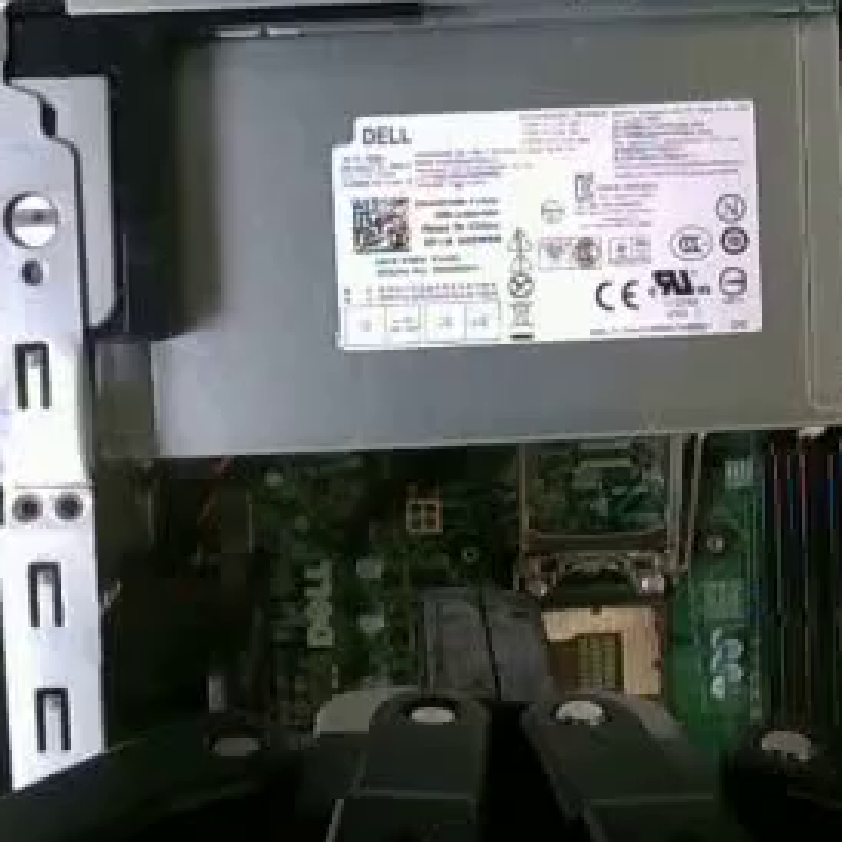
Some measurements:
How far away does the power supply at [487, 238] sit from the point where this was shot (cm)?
approximately 22.3 cm
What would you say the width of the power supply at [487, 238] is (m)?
approximately 0.077 m
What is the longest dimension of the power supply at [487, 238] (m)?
approximately 0.122 m
